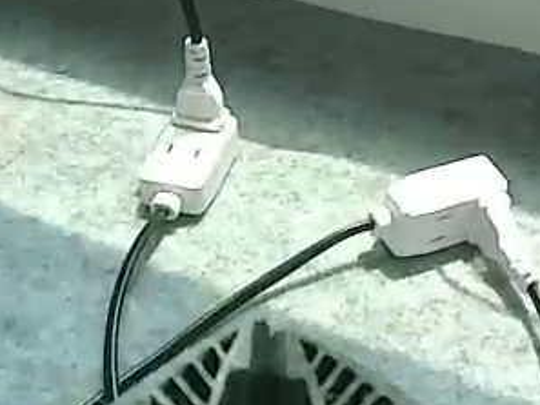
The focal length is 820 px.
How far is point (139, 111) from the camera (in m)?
0.360
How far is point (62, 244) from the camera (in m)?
0.302
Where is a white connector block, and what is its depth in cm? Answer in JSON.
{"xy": [186, 166], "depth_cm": 32.5}
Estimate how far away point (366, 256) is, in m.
0.306
